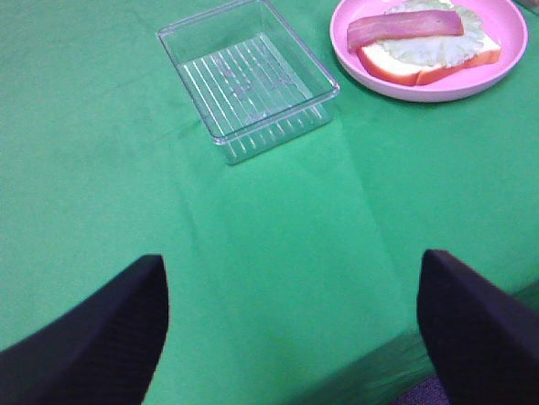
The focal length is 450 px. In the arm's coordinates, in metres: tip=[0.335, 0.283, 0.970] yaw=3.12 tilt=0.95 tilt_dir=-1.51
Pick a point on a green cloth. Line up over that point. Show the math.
Green cloth: pixel (294, 246)
Going straight down, the gripper lands at: (316, 397)
Gap right in the picture ≈ -0.017 m
Gap up in the picture ≈ 0.117 m
Picture right, in the arm's axes = (cos(yaw), sin(yaw)) = (cos(3.12), sin(3.12)) = (-1.000, 0.022)
Picture up, in the arm's axes = (-sin(yaw), cos(yaw)) = (-0.022, -1.000)
Move = gap right × picture right + gap up × picture up = -0.017 × (-1.000, 0.022) + 0.117 × (-0.022, -1.000) = (0.014, -0.117) m
New position = tip + move = (0.335, 0.283) + (0.014, -0.117) = (0.349, 0.166) m
Length of the move = √(0.014² + (-0.117)²) = 0.118 m
Lined up already (within 0.02 m)? 0.118 ≥ 0.02, so no
